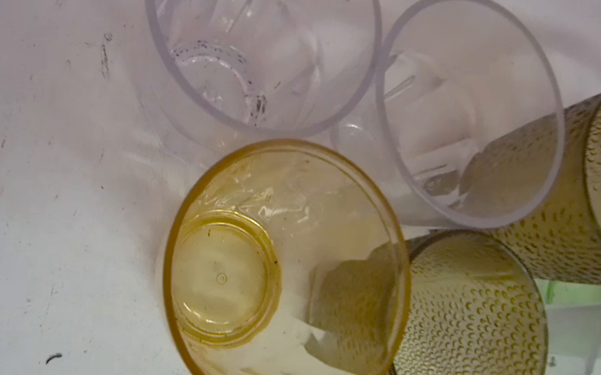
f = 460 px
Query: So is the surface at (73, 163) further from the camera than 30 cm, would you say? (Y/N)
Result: N
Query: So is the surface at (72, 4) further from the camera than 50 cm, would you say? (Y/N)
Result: N
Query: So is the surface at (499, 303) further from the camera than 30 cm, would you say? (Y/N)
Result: N
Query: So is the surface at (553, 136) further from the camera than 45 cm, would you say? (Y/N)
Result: N
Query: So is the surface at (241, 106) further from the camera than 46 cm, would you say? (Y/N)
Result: N
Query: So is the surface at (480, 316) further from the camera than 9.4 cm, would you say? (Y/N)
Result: Y
